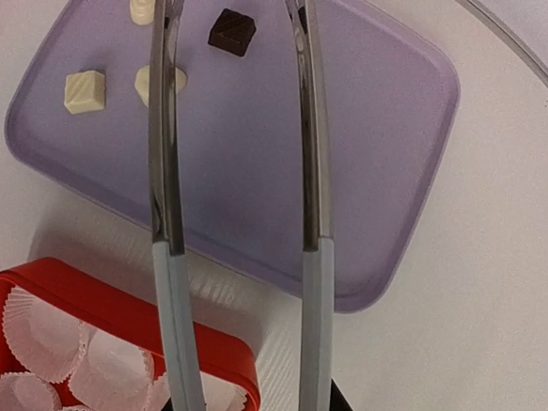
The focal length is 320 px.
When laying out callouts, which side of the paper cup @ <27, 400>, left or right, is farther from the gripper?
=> Left
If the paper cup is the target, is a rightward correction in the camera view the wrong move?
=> Yes
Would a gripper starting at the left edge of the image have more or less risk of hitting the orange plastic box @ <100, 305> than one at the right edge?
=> More
